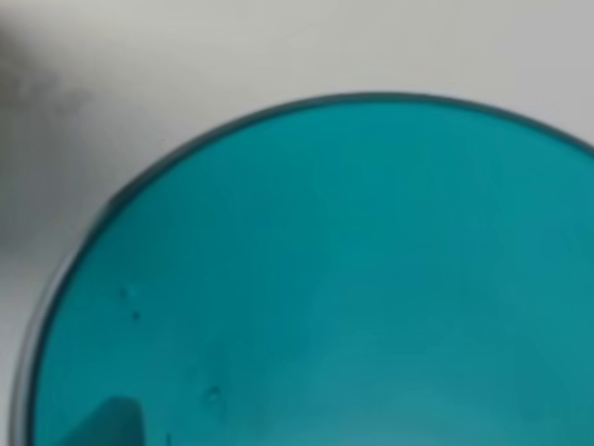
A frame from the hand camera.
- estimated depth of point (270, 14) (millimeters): 262
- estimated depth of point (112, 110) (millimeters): 235
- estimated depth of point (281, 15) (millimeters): 262
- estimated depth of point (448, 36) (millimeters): 264
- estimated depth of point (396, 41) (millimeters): 261
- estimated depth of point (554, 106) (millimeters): 253
